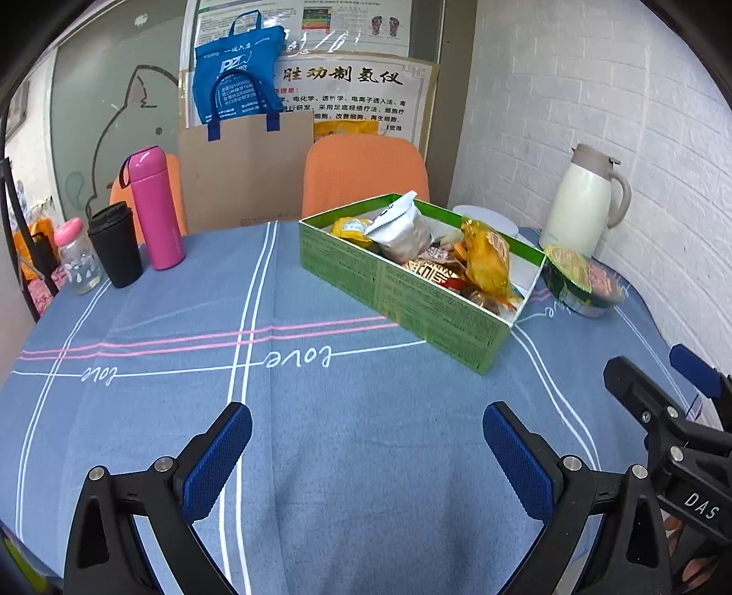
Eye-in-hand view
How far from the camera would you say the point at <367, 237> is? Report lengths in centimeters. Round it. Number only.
29
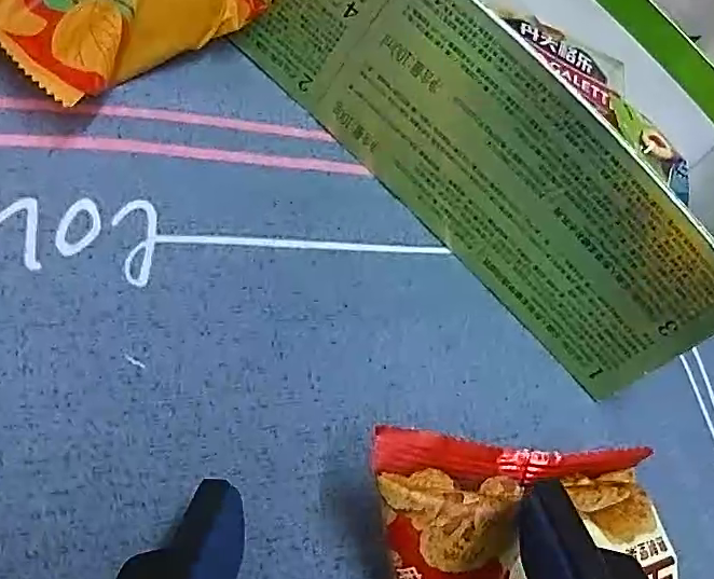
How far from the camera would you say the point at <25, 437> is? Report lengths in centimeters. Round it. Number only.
11
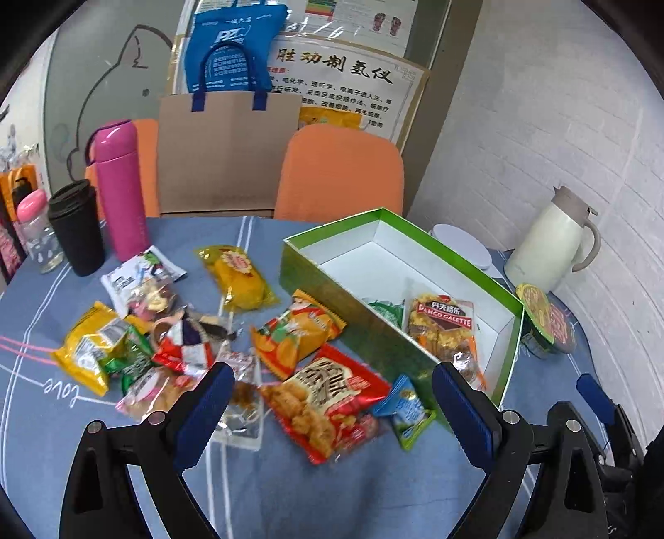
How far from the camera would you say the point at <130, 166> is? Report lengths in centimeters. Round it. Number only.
21
